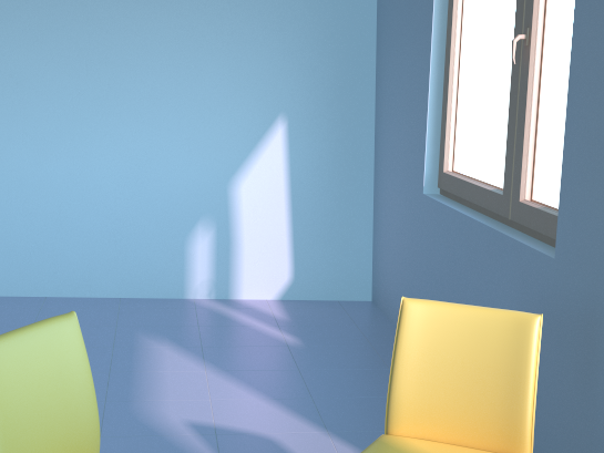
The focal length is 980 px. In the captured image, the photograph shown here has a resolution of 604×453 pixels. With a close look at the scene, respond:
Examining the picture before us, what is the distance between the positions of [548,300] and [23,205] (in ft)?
10.1

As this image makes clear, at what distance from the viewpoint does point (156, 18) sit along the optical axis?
5155 mm

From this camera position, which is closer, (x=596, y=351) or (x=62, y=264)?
(x=596, y=351)

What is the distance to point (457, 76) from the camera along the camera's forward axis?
4.19 meters

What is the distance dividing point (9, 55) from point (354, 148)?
6.11ft

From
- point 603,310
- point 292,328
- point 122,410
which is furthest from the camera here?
point 292,328

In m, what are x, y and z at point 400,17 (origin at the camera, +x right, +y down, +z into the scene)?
(0.48, -1.02, 4.81)

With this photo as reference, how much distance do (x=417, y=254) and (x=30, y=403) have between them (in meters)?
2.70

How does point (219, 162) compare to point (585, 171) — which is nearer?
point (585, 171)

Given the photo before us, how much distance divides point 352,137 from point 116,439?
99.5 inches

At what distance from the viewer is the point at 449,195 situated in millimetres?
4232

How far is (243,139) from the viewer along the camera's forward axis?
17.2 feet

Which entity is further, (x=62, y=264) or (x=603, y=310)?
(x=62, y=264)

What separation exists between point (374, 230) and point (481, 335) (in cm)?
300

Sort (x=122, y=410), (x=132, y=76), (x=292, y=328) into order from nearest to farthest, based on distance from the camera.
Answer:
(x=122, y=410) → (x=292, y=328) → (x=132, y=76)

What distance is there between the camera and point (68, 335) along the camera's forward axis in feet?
6.98

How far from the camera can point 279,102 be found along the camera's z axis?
17.3ft

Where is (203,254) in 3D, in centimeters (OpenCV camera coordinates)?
(-53, 15, 524)

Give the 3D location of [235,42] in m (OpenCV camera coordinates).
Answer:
(-0.35, -0.98, 5.22)

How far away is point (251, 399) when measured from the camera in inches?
147

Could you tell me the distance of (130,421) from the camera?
3.45m

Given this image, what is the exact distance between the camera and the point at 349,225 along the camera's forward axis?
534cm

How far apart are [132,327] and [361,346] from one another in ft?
3.60
